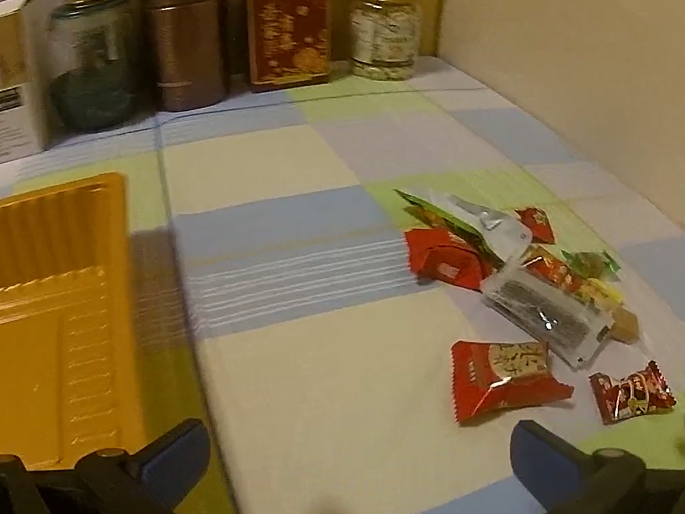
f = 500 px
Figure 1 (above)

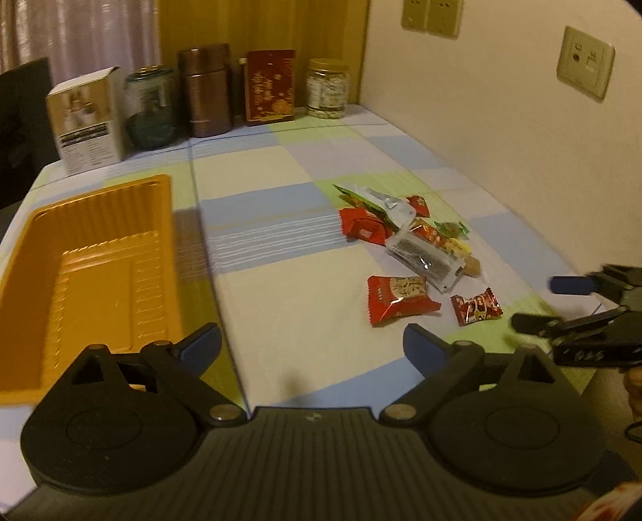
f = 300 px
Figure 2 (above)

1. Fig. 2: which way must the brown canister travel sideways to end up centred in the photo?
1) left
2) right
2
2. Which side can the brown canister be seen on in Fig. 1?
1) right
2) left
2
